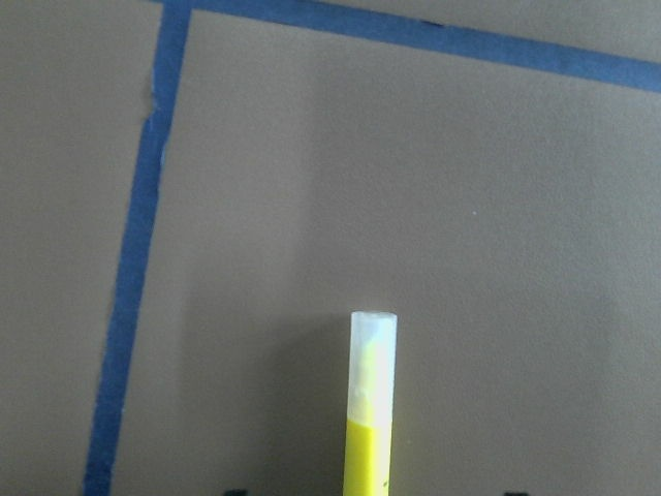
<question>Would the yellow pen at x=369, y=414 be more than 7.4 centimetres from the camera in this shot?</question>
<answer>Yes.</answer>
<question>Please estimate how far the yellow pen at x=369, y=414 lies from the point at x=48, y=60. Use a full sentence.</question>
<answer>The segment joining the yellow pen at x=369, y=414 and the point at x=48, y=60 has a length of 16.7 centimetres.</answer>
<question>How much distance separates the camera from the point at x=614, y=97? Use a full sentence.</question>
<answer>Judging by eye, the point at x=614, y=97 is 17.4 centimetres from the camera.</answer>
